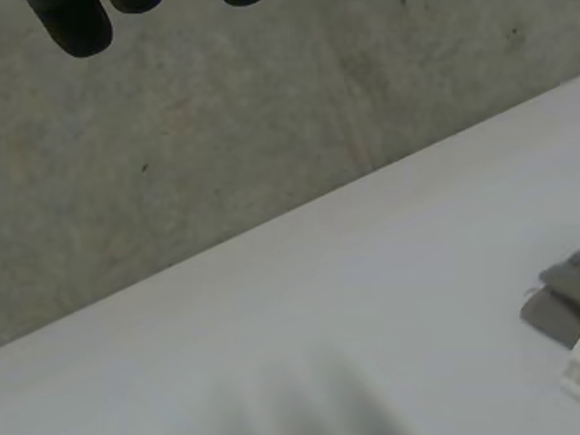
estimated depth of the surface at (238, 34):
65 cm
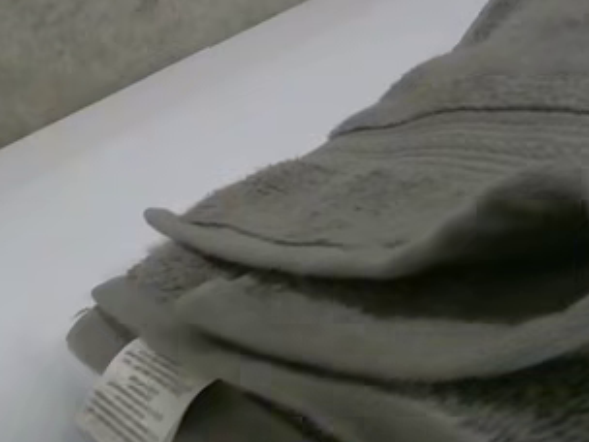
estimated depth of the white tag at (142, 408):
26 cm
